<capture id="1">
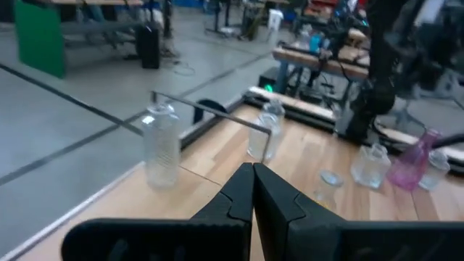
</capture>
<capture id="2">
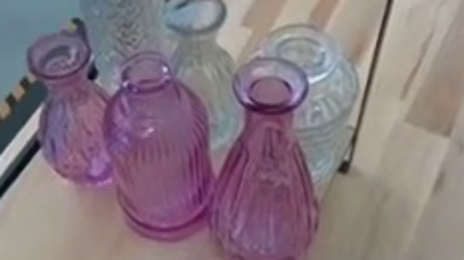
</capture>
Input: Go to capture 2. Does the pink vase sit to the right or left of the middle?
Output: left
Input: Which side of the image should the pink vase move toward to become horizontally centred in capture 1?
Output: left
